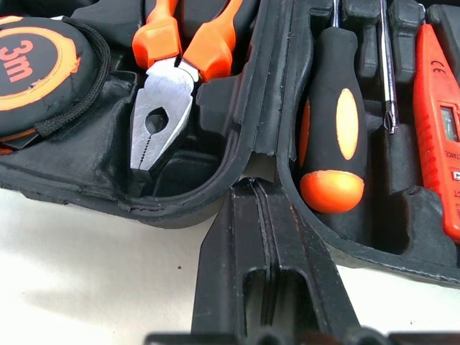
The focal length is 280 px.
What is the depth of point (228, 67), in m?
0.116
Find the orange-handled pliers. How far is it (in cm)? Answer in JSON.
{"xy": [167, 85], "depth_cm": 10.9}
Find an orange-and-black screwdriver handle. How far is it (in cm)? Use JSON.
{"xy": [333, 136], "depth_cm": 10.5}
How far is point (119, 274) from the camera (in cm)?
12.1
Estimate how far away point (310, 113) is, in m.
0.113
